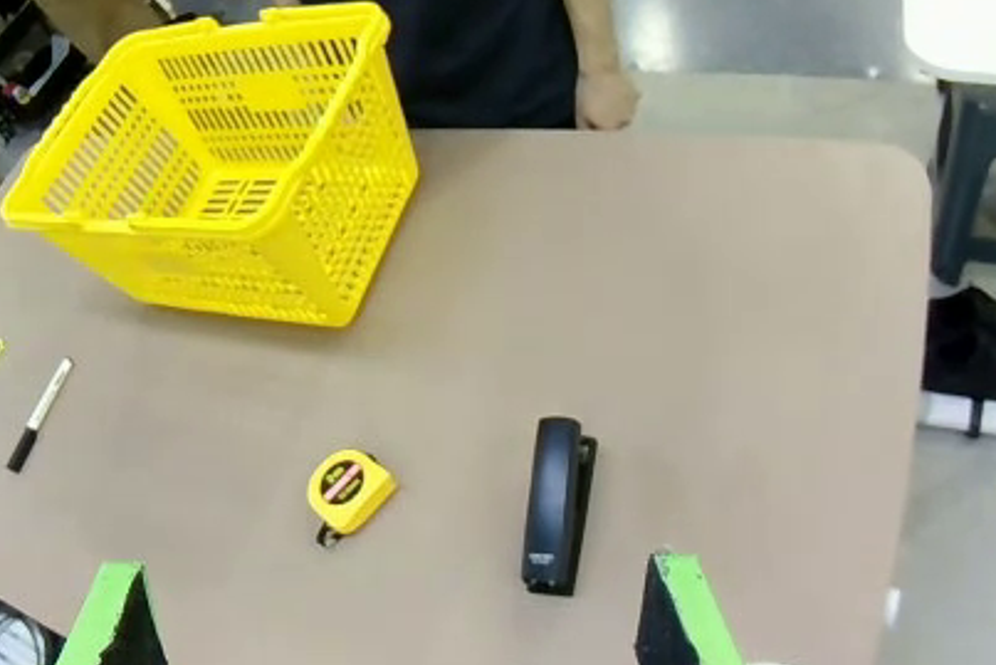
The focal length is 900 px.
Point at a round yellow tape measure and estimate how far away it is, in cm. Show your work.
Pixel: (349, 485)
Edges: (321, 515), (375, 461)
Apparent span = √((375 - 321)² + (515 - 461)²) = 76 px
Physical span ≈ 5.9 cm
Depth = focal length × physical span / apparent span = 900 × 5.9 / 76 = 69.9 cm
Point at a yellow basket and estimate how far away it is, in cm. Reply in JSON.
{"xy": [228, 171], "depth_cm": 100.0}
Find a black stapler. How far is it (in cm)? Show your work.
Pixel: (564, 456)
Edges: (545, 591), (570, 420)
Apparent span = √((570 - 545)² + (591 - 420)²) = 173 px
Physical span ≈ 11.6 cm
Depth = focal length × physical span / apparent span = 900 × 11.6 / 173 = 60.3 cm
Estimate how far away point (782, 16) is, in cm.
208.7
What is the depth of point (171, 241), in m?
0.709
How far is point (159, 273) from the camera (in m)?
0.824
